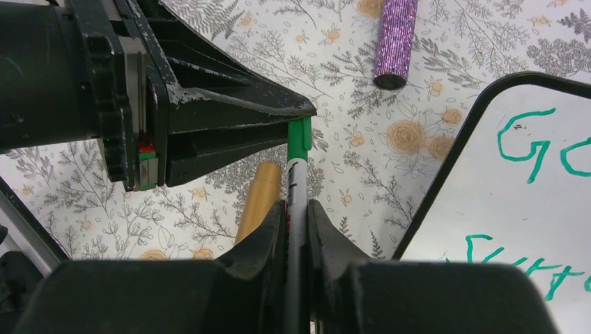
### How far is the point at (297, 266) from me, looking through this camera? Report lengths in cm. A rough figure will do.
10 cm

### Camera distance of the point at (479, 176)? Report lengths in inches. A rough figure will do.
7 in

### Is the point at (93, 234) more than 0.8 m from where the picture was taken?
No

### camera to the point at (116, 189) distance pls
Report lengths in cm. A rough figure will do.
34 cm

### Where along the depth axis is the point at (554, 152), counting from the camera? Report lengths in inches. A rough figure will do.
6 in

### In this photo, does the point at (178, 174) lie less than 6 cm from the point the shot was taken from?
No

